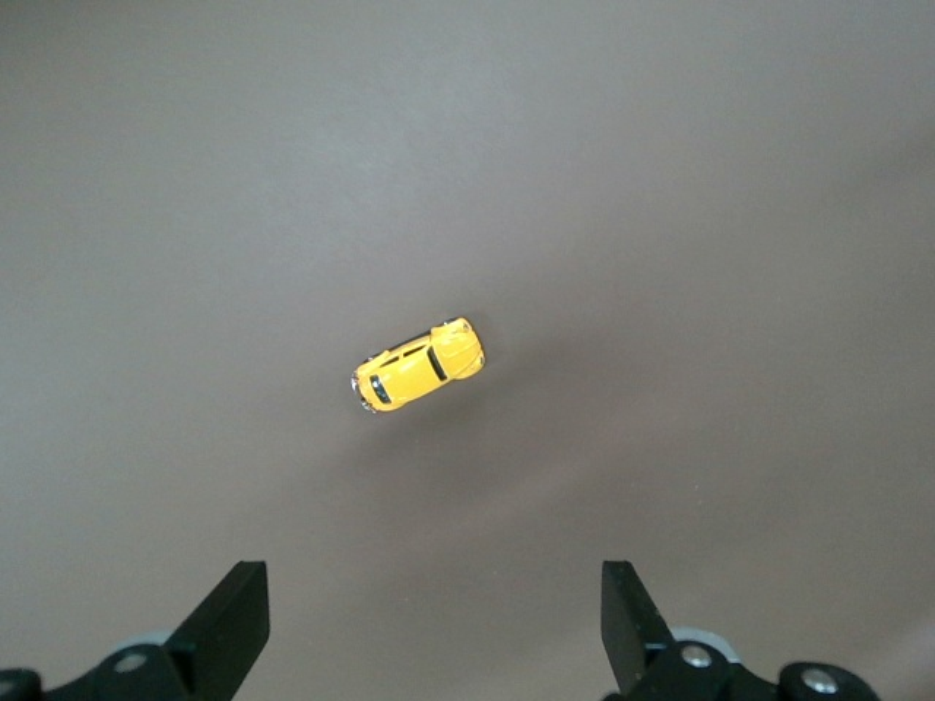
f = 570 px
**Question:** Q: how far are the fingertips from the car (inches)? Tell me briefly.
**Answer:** Roughly 11.2 inches.

